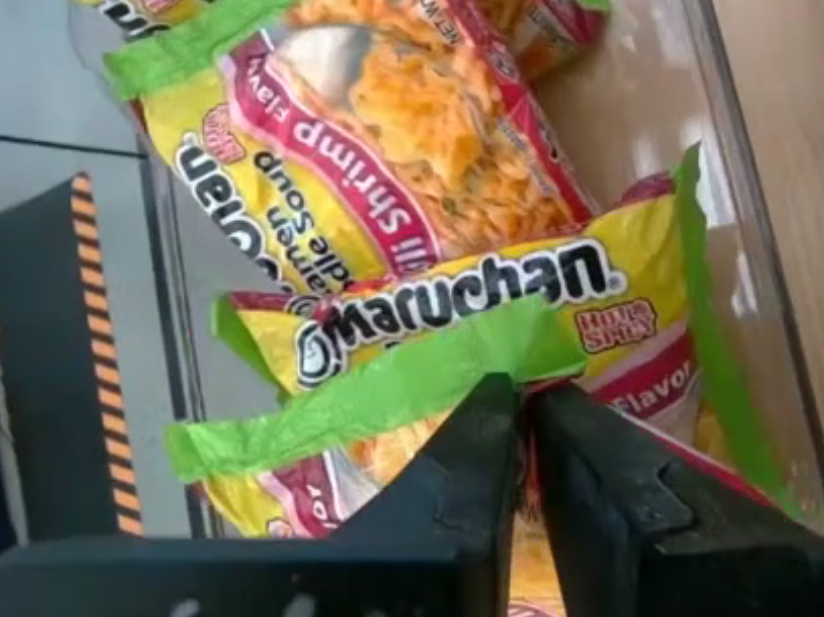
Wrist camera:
Is the gripper's aim off the packet at pixel (x=353, y=136) by no more than 2.4 cm?
1. Yes
2. No
2
how far is the packet at pixel (x=353, y=136) in front of gripper along the direction its pointing
1. 7.5 cm
2. 15.8 cm
1
